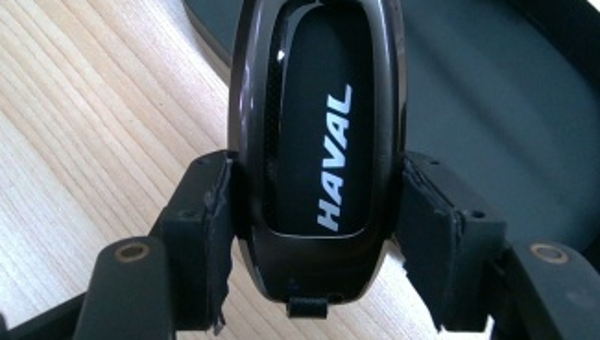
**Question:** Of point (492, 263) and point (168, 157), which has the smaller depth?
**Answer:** Point (492, 263)

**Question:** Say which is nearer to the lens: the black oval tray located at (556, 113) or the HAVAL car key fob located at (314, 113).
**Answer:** The HAVAL car key fob

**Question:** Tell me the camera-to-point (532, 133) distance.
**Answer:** 8.9 in

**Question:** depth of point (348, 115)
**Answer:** 3.5 in

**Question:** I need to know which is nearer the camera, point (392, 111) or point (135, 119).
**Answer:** Point (392, 111)

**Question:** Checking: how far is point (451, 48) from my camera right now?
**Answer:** 9.1 in

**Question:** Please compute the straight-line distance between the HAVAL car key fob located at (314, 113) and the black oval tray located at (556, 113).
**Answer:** 7.8 in

